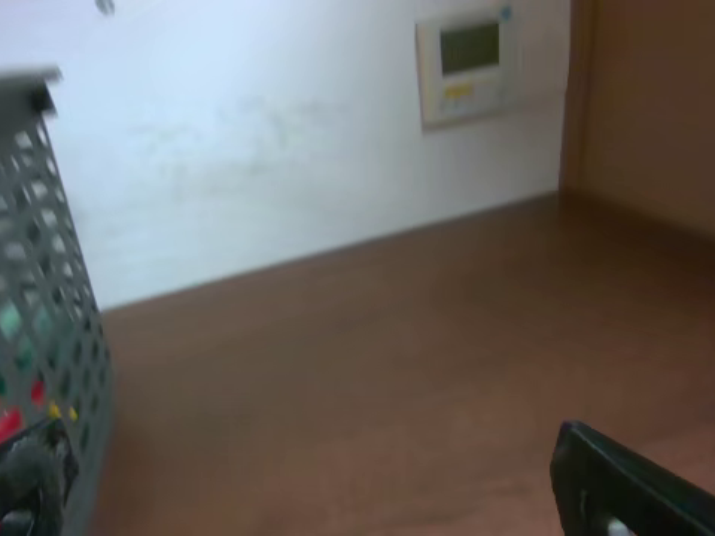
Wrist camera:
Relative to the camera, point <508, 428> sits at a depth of 355mm.
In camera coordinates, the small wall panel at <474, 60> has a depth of 615mm.
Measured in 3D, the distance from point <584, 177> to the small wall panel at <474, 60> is 241mm.
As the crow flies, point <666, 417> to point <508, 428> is 105mm.
